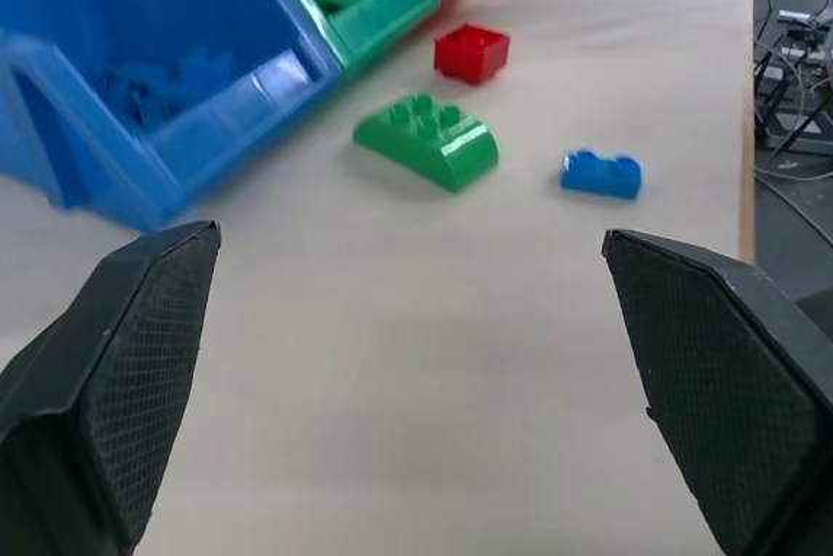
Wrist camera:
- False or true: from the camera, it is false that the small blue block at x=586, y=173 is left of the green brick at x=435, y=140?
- true
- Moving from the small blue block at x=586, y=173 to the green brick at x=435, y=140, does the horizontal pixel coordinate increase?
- no
